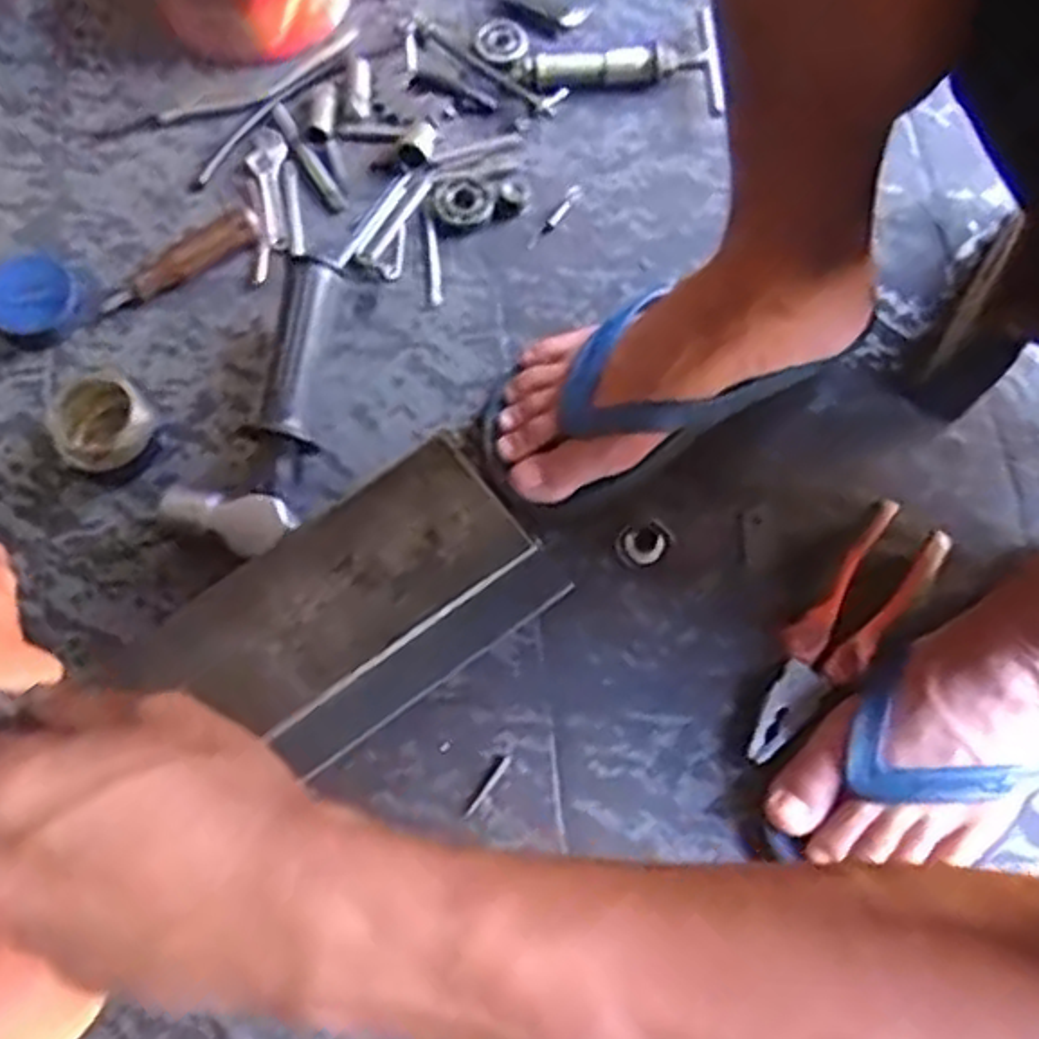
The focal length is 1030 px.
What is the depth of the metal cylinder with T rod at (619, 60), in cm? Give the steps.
Edges: (514, 76), (713, 24)
Actual span parallel to the image plane ≈ 14.5 cm
Span in pixels = √((713 - 514)² + (76 - 24)²) = 206 px
Distance = focal length · actual span / span in pixels = 1030 · 14.5 / 206 = 72.5 cm
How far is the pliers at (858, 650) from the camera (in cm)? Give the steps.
Edges: (931, 532), (758, 766)
Actual span parallel to the image plane ≈ 17.0 cm
Span in pixels = √((931 - 758)² + (766 - 532)²) = 291 px
Distance = focal length · actual span / span in pixels = 1030 · 17.0 / 291 = 60.2 cm
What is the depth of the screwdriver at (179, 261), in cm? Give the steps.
Edges: (99, 307), (258, 220)
Actual span parallel to the image plane ≈ 12.0 cm
Span in pixels = √((258 - 99)² + (307 - 220)²) = 181 px
Distance = focal length · actual span / span in pixels = 1030 · 12.0 / 181 = 68.3 cm
